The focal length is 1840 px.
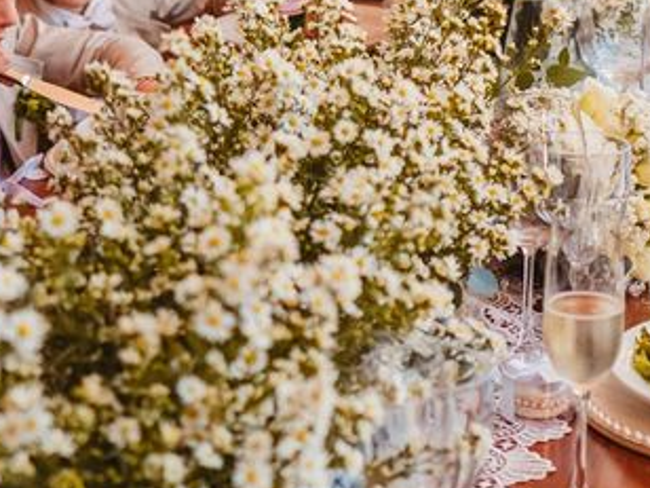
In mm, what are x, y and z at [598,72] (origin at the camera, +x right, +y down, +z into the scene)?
(351, -220, 2400)

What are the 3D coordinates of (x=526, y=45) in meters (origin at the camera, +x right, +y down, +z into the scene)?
(0.24, -0.24, 2.26)

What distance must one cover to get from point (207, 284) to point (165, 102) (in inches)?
17.0

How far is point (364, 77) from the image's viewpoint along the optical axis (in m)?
1.54

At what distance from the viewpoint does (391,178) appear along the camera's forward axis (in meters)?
1.41

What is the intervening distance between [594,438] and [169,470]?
773mm

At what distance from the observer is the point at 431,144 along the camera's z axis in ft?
5.03

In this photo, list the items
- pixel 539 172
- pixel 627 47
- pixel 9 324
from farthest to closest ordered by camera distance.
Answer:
1. pixel 627 47
2. pixel 539 172
3. pixel 9 324

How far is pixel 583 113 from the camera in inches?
78.2

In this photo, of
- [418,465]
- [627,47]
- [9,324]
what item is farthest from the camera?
[627,47]

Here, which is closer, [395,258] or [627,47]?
[395,258]

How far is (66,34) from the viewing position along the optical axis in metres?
2.90

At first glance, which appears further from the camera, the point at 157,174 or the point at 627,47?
the point at 627,47

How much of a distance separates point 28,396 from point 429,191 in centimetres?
55

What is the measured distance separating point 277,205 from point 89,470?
0.89 ft

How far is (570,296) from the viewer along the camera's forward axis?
5.02 ft

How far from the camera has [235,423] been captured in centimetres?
104

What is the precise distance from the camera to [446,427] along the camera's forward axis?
1.22m

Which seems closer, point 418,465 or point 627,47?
point 418,465

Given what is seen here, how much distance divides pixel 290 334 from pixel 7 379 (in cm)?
17

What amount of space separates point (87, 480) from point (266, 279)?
0.54ft

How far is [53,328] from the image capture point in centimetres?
111

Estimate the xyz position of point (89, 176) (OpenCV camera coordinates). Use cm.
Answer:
(-19, -5, 148)
